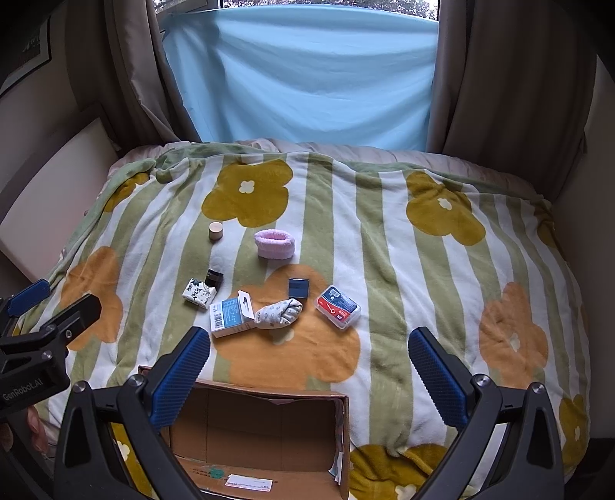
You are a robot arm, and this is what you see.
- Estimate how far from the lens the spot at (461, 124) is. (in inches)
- around 19.1 inches
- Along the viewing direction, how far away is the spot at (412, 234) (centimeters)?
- around 42.1 centimeters
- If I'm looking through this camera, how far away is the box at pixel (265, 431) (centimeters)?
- around 29.0 centimeters
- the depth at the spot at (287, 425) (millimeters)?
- around 296 millimeters
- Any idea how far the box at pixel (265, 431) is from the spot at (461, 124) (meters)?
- around 0.854 meters
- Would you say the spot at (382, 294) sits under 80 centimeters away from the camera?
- yes
